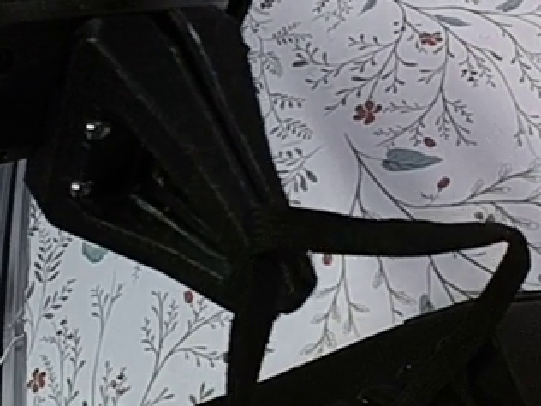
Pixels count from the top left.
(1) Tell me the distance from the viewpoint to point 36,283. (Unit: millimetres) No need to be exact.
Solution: 362
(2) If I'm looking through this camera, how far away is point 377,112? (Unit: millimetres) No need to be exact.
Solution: 344
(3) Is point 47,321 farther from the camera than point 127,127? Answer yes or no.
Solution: yes
